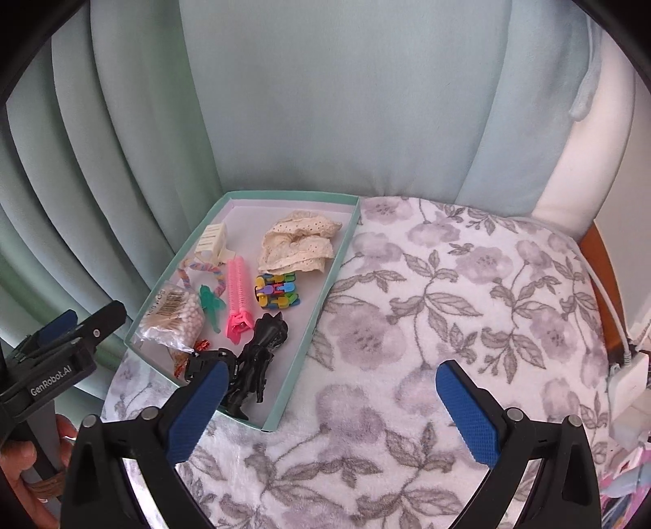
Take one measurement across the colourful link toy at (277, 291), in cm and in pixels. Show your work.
Actual size: about 3.5 cm
Opposite edges: (277, 274), (277, 309)
Size in the image = 309 - 274 = 35 px
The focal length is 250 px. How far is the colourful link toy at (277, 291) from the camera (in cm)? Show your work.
Distance = focal length * actual size / size in the image = 250 * 3.5 / 35 = 25.0 cm
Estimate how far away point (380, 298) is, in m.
0.262
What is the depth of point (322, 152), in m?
0.315
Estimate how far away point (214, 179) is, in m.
0.421
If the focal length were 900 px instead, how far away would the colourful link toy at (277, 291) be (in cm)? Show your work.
Distance = focal length * actual size / size in the image = 900 * 3.5 / 35 = 90.0 cm
